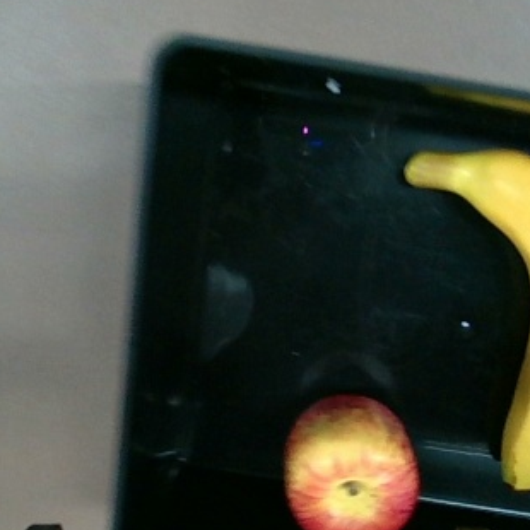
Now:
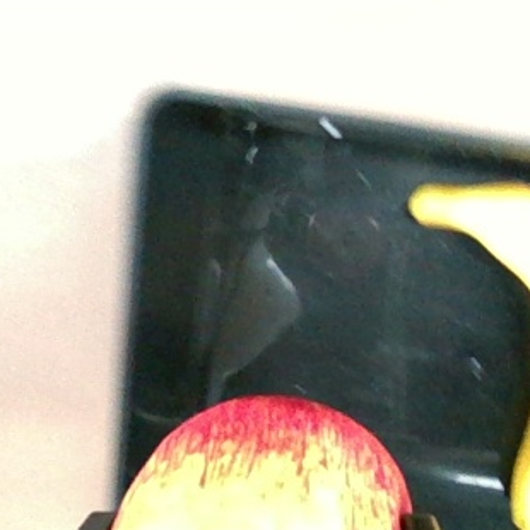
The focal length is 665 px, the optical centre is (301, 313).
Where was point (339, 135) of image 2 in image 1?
[332, 106]
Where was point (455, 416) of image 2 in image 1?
[447, 378]
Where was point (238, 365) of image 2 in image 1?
[234, 333]
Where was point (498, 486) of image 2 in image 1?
[485, 447]
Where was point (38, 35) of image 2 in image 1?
[32, 9]
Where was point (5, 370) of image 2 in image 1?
out of view
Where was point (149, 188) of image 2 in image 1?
[158, 148]
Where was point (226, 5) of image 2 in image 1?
out of view
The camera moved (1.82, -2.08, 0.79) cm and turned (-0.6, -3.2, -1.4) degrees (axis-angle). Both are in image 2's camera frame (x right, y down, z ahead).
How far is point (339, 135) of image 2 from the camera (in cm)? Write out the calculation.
Same point in image 1: (332, 106)
Lens distortion: small
Without the rotation = (332, 106) rotated by (0.6, 3.2, 1.4) degrees = (375, 99)
Shift in x = 375 − 339 = 36 px
Pixels from centre = 375 − 301 = 74 px
Depth = (focal length × move right − pixels from centre × move ahead) / shift = (665 × 1.82 − 74 × 0.79) / 36 = (1210.3 − 58.46) / 36 = 1151.84 / 36 = 32.0 cm
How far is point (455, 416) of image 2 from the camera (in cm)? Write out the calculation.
Same point in image 1: (447, 378)
Lens distortion: small
Without the rotation = (447, 378) rotated by (0.6, 3.2, 1.4) degrees = (485, 376)
Shift in y = 376 − 416 = -40 px
Pixels from centre = 376 − 313 = 63 px
Depth = (focal length × move down − pixels from centre × move ahead) / shift = (665 × (-2.08) − 63 × 0.79) / (-40) = (-1383.2 − 49.77) / (-40) = -1432.97 / (-40) = 35.8 cm
